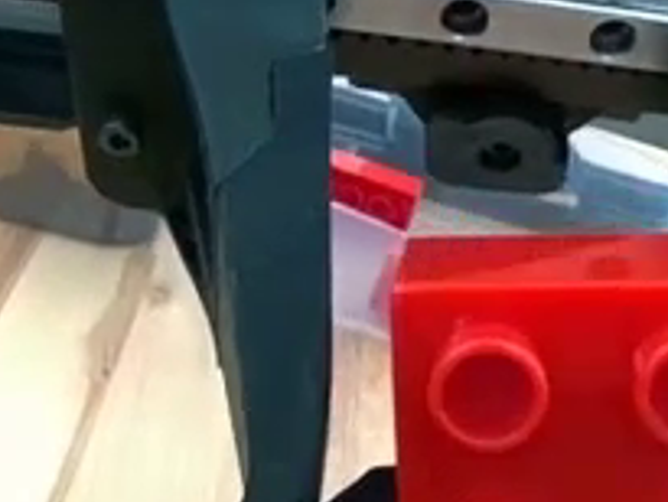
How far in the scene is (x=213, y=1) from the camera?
107mm

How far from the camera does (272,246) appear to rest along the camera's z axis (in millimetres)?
103

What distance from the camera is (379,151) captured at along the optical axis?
531 mm

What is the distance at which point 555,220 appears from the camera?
1.808 feet

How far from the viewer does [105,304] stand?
0.415 m

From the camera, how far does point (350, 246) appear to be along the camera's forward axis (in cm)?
43.0

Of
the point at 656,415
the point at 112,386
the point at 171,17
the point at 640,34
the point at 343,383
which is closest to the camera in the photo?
the point at 656,415

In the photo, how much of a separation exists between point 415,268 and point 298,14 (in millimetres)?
33

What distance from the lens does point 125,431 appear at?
0.359 m

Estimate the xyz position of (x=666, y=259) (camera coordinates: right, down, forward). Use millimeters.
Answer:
(28, 1, 87)

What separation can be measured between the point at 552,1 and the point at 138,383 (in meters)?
0.277

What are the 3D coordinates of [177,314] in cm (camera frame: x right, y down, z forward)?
(-5.9, 2.5, 41.9)

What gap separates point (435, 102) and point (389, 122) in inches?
15.51

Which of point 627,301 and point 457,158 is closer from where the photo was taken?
point 627,301

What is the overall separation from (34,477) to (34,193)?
0.144 metres

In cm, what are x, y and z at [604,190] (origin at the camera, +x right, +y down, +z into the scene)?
(14.0, -3.1, 53.7)

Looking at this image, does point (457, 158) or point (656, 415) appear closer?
point (656, 415)

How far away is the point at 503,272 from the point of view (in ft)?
0.283

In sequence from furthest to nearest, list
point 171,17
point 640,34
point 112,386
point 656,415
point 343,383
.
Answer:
1. point 343,383
2. point 112,386
3. point 640,34
4. point 171,17
5. point 656,415

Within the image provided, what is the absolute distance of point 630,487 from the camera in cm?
8.5

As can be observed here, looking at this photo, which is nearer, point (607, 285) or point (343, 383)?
point (607, 285)

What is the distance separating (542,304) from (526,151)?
0.070 meters

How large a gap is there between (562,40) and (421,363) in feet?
0.217
